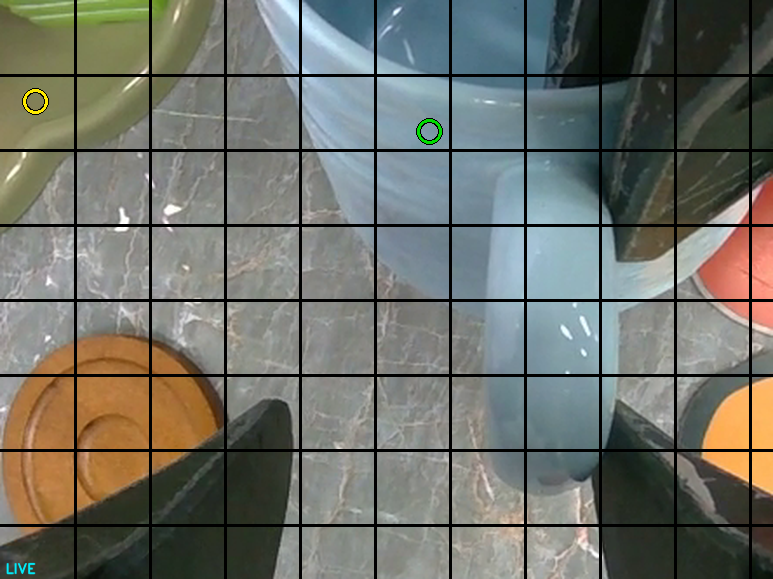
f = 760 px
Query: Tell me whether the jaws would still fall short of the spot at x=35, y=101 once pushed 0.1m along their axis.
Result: Yes
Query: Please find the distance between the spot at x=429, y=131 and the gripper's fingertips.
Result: Looks like 0.067m.
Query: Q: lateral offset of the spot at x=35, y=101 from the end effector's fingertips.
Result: My estimate is 0.185m left.
